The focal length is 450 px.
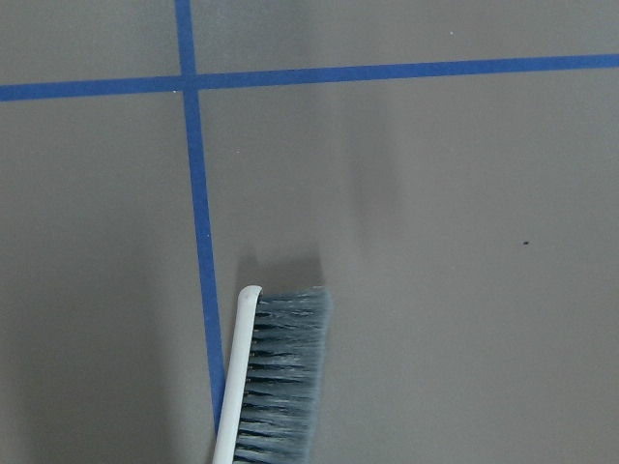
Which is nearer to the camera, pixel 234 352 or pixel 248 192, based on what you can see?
pixel 234 352

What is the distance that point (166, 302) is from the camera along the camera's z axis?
11.63 inches

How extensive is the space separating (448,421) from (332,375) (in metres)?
0.091

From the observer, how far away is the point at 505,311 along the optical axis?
32.5 cm

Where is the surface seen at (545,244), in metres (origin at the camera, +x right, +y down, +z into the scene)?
(0.172, 0.010, 0.329)

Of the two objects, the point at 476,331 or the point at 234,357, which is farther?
the point at 476,331

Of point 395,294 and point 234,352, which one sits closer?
point 234,352

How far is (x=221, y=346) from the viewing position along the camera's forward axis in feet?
0.985

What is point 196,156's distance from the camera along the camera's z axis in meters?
0.298

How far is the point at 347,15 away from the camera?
0.311 metres

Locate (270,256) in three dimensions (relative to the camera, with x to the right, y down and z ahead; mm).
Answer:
(-28, 18, 304)

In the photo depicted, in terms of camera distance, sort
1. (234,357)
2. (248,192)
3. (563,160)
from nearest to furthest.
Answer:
(234,357) < (248,192) < (563,160)

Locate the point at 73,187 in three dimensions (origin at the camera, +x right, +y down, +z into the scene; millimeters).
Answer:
(-153, -28, 288)

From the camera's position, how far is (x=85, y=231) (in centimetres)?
28.9

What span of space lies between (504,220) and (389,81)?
130mm

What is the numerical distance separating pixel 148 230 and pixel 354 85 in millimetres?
171

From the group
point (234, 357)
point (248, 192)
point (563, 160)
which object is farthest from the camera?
point (563, 160)

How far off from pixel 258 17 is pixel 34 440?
0.313 m

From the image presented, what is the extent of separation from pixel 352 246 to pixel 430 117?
10.8cm

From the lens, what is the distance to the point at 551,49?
13.02 inches

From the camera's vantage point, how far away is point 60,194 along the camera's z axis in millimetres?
287

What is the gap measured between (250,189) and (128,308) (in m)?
0.111

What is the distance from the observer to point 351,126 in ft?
1.022
